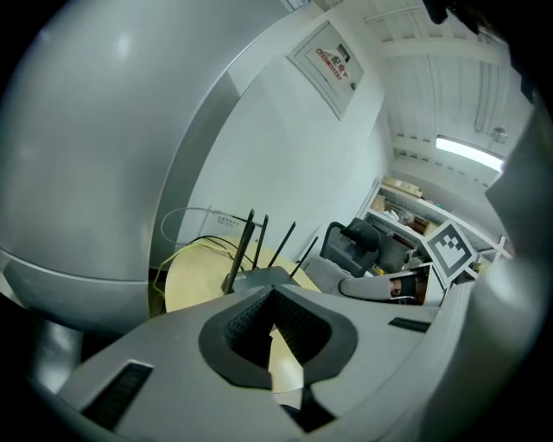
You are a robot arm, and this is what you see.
> What's farther from the viewpoint: pixel (321, 188) or pixel (280, 256)?
pixel (321, 188)
> Depth of pixel (384, 216) from the viewer (millimetres)? Just the number.
1571
> What depth does the camera see pixel (199, 142) at (millimetres)? Just the number.
417
> From where this photo was taken, how far away is pixel (219, 143) (millimetres)? Just the number.
452
> Between pixel (384, 216) and pixel (321, 188), how far is it (millimetres)? Just the number.
1477
